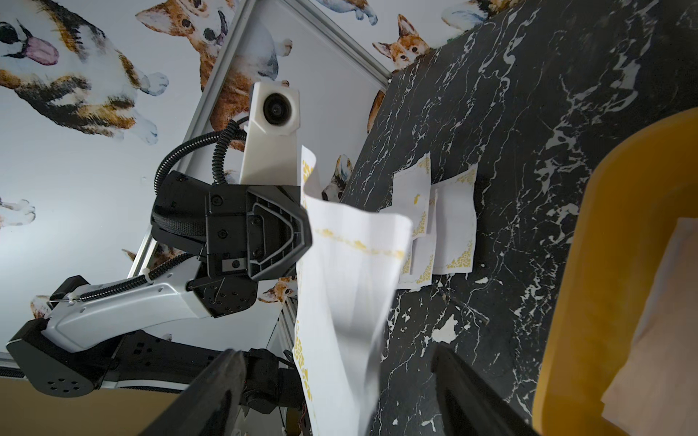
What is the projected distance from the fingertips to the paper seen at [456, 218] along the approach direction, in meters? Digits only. 0.240
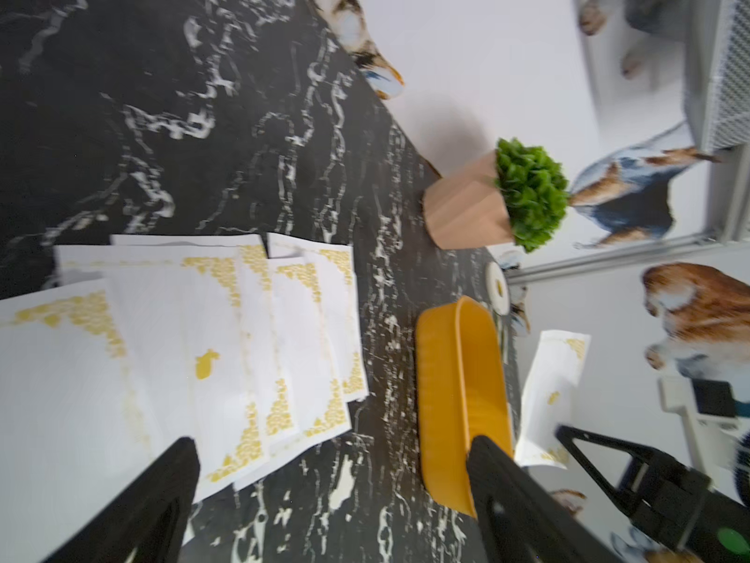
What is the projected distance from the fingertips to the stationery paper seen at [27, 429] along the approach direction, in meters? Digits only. 0.035
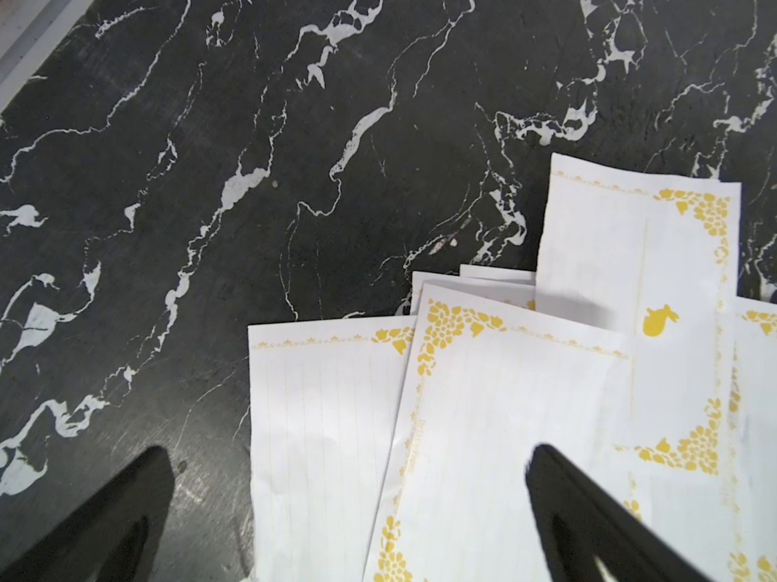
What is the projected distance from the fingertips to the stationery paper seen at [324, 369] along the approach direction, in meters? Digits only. 0.076
